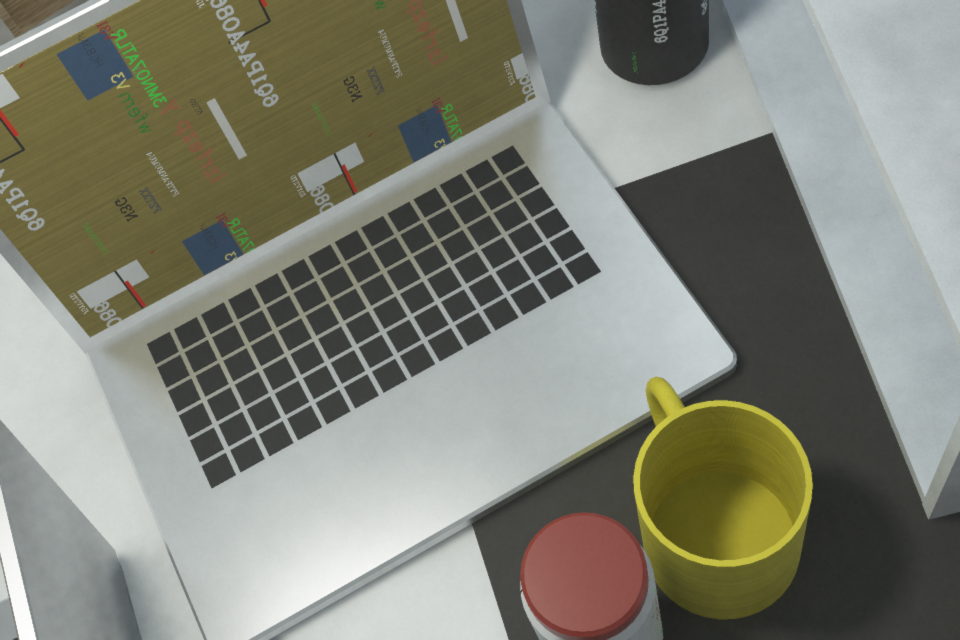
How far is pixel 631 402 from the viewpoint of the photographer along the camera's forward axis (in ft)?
2.37

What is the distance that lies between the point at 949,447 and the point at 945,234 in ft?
0.35

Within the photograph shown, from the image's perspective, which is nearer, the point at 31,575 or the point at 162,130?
the point at 31,575

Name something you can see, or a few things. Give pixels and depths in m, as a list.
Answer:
- laptop (330, 277): 0.792 m
- mug (720, 503): 0.694 m

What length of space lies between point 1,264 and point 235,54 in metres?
0.27

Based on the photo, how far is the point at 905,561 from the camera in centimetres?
66.7

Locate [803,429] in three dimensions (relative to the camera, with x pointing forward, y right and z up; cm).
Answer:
(71.0, 18.1, -6.1)

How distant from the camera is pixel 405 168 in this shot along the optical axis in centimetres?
81.3

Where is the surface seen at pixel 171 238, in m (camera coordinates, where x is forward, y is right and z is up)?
(0.769, -0.187, 0.049)

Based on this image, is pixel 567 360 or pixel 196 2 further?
pixel 567 360

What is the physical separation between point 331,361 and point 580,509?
17.6cm

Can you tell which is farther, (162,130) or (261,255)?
(261,255)

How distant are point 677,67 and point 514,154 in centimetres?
12.0

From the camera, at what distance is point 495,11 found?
763 millimetres

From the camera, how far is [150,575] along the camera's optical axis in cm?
73.6

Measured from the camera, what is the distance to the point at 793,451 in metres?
0.61

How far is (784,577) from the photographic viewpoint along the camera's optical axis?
0.64m

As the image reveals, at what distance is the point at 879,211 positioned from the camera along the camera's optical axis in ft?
2.48
